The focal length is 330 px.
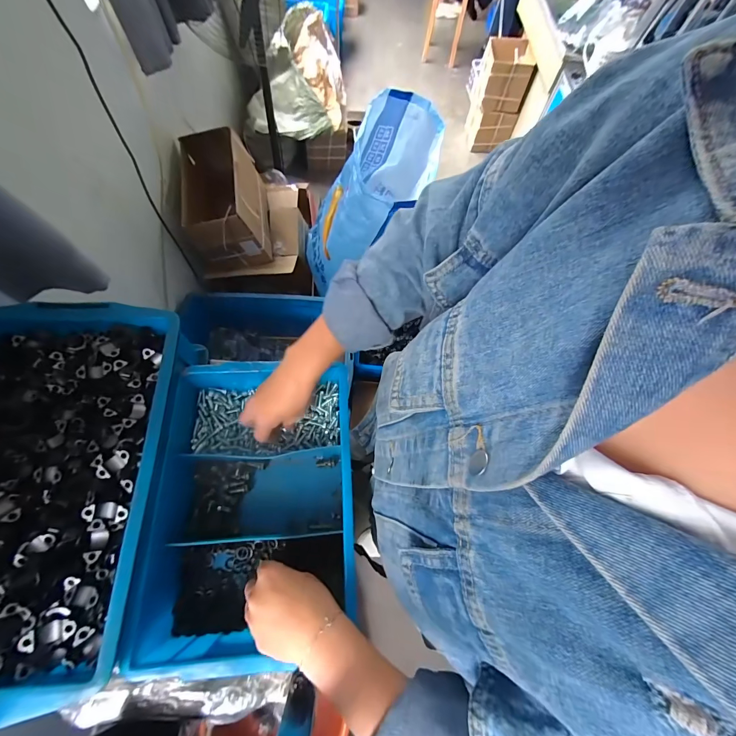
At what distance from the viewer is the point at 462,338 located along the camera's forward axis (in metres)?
0.220

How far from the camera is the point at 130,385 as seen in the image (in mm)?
455

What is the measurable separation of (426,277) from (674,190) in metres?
0.173

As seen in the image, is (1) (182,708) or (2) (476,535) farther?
(1) (182,708)

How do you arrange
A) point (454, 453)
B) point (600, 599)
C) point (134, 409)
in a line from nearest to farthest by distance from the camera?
point (600, 599)
point (454, 453)
point (134, 409)

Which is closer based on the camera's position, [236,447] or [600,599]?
[600,599]

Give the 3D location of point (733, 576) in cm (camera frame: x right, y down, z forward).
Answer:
(11.8, 6.7, 10.6)

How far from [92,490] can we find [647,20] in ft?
7.330

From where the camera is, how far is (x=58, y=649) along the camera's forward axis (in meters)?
0.337

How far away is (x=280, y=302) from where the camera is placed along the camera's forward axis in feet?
4.202

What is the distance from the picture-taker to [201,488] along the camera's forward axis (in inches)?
18.50

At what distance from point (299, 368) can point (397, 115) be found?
1.079 metres

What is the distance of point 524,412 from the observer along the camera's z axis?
0.588 ft

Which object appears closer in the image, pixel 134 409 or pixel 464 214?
pixel 464 214

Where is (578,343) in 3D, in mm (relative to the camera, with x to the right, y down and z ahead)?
(101, -12, 157)

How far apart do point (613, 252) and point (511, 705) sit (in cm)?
28.0

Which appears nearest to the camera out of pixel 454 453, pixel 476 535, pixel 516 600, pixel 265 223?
pixel 516 600

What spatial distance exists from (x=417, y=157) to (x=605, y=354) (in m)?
1.375

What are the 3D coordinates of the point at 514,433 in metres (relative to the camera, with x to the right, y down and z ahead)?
(0.079, 0.035, 0.176)

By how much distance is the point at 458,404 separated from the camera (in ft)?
0.696

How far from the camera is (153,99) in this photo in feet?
3.340

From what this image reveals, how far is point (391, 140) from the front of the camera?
1.163 metres

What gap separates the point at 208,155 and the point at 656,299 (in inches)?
61.75
